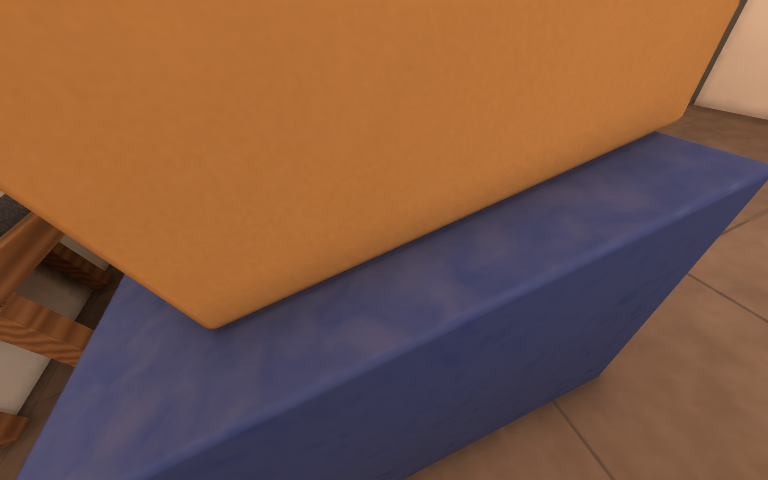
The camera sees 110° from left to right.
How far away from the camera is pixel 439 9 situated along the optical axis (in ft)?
0.473

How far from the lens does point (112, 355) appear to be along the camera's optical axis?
24.7cm

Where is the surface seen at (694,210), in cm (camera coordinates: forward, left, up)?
(20.7, -23.9, 2.3)

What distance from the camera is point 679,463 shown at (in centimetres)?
43.3

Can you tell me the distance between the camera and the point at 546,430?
1.643 ft

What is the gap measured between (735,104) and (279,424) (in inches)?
65.14

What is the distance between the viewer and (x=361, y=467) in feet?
1.112

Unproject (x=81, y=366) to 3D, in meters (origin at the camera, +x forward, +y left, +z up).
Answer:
(0.247, 0.277, -0.116)

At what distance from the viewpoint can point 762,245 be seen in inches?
24.93

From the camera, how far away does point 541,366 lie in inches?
13.20

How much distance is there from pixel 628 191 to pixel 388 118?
0.218 metres

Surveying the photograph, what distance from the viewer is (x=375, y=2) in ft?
0.438

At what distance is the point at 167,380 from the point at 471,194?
291 mm

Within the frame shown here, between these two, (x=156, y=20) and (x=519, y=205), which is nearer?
(x=156, y=20)

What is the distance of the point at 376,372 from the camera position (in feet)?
0.625

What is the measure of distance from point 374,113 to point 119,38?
11.7 cm

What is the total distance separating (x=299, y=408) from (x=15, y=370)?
1358 millimetres

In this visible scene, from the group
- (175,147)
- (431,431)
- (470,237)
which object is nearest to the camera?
(175,147)

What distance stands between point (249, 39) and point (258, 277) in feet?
0.506

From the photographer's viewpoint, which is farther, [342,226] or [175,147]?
[342,226]

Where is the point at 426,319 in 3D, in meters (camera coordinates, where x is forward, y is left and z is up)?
(0.195, -0.031, -0.057)

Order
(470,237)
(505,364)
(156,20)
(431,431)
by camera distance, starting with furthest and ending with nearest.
(431,431), (505,364), (470,237), (156,20)

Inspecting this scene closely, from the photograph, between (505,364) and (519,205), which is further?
(505,364)
